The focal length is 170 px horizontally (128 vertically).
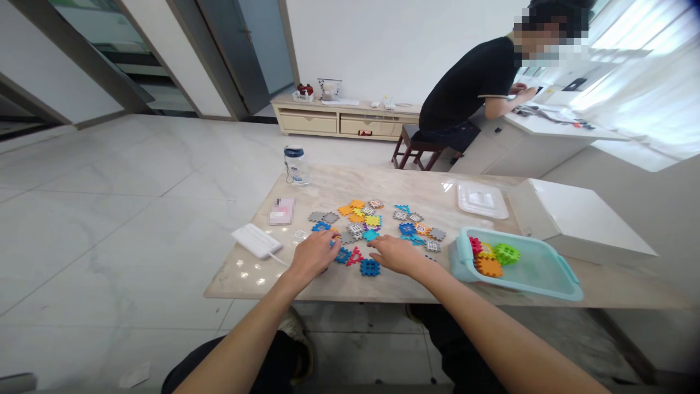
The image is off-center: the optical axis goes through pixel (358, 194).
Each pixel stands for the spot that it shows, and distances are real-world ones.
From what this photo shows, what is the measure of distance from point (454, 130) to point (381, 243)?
111.3 cm

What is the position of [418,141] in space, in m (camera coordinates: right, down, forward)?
(0.474, -0.552, 1.367)

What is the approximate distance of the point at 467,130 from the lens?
1.086 meters

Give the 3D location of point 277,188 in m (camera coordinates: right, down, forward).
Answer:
(-0.340, -0.032, 0.726)

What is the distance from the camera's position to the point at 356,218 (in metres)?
0.620

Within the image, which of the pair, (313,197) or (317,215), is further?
(313,197)

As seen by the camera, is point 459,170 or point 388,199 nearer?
point 388,199

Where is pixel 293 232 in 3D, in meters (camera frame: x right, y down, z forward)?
(-0.213, 0.168, 0.566)

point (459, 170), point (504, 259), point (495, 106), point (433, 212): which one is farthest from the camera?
point (459, 170)

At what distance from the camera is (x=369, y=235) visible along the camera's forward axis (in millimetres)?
573

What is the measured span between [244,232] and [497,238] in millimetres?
763

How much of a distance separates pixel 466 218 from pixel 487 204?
0.149 metres

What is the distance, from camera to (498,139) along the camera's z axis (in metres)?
0.959

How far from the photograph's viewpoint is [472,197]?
2.494 feet

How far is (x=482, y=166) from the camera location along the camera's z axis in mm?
1056

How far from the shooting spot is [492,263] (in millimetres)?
479

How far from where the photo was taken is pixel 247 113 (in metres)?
2.164

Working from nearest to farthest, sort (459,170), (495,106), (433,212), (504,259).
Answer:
(504,259) < (433,212) < (495,106) < (459,170)

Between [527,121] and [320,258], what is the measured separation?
49.44 inches

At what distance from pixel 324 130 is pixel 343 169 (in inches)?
50.21

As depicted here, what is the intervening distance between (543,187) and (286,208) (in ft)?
3.244

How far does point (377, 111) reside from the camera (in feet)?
5.361

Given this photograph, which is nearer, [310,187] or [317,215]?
[317,215]
